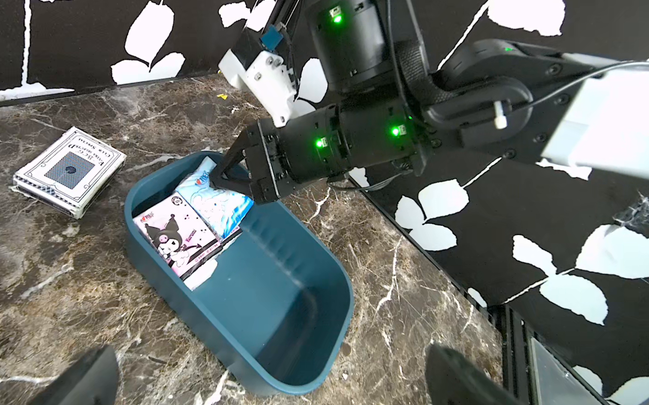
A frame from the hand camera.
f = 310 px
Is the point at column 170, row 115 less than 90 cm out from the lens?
Yep.

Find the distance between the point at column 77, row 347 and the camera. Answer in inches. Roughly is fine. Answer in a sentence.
In this image, the depth of the point at column 77, row 347 is roughly 9 in.

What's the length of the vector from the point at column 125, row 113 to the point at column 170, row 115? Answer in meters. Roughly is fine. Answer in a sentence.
In the real scene, the point at column 125, row 113 and the point at column 170, row 115 are separated by 0.07 m, point to point.

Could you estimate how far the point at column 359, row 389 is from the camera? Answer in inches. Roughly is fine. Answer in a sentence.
The depth of the point at column 359, row 389 is 15 in.

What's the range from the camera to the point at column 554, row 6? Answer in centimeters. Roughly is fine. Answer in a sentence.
In camera coordinates, the point at column 554, row 6 has a depth of 50 cm.

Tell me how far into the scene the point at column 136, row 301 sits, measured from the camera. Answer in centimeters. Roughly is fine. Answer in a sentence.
Measured from the camera, the point at column 136, row 301 is 28 cm away.

